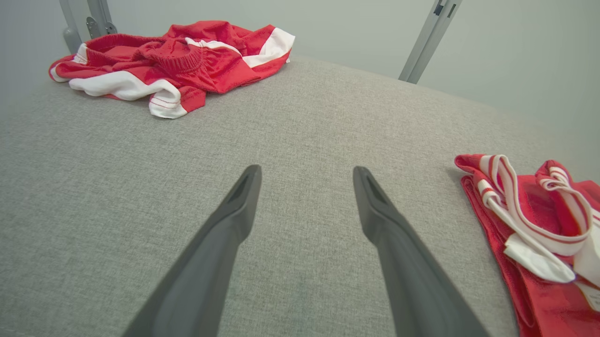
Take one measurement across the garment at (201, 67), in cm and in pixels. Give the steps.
Physical size ≈ 26.5 cm
Edge pixels: (71, 87), (288, 54)
Size in the image = √((288 - 71)² + (87 - 54)²) = 219 px
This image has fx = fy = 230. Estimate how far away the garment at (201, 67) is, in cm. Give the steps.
Depth = focal length × physical size / size in the image = 230 × 26.5 / 219 = 27.8 cm
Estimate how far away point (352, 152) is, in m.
0.239
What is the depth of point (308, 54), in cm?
72.9
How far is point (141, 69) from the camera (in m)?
0.234
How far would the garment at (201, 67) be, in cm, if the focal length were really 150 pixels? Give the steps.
Depth = focal length × physical size / size in the image = 150 × 26.5 / 219 = 18.2 cm
